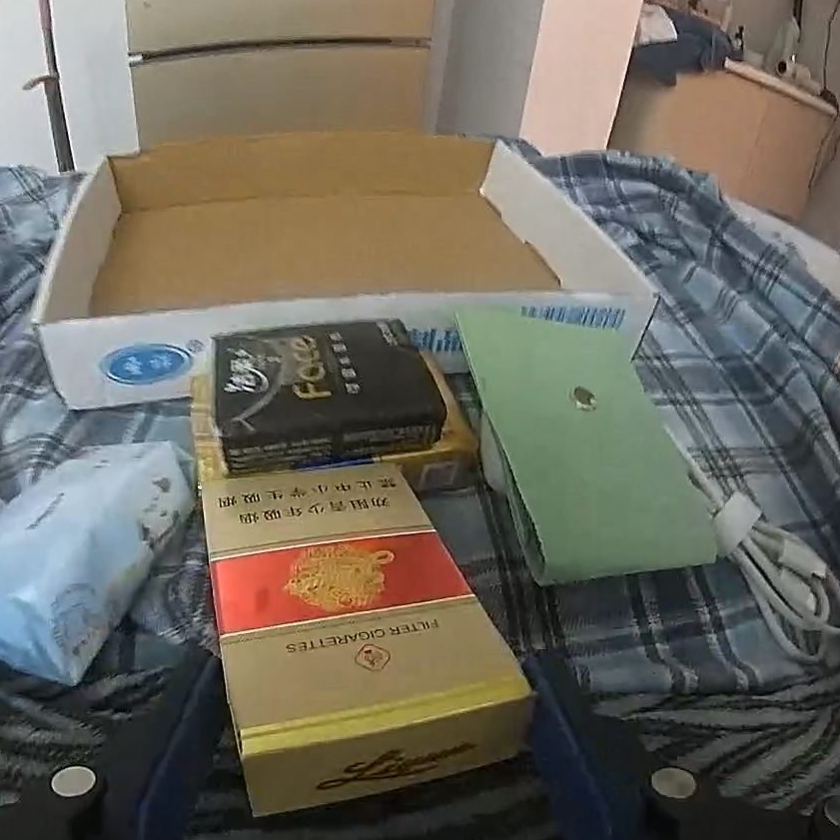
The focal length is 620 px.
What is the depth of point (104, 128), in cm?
122.4
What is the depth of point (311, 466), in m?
0.171
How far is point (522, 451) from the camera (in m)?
0.166
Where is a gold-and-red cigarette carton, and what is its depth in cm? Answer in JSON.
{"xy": [355, 627], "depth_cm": 12.3}
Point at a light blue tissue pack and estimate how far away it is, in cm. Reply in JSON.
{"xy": [78, 556], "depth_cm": 13.4}
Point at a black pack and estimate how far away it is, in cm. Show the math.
Location: (325, 392)
Edges: (210, 407), (436, 381)
Size in the image = √((436 − 210)² + (407 − 381)²) = 227 px
Real size ≈ 6.5 cm
Depth = focal length × real size ÷ size in the image = 620 × 6.5 ÷ 227 = 17.8 cm
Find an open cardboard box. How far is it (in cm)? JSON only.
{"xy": [314, 249], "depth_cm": 29.4}
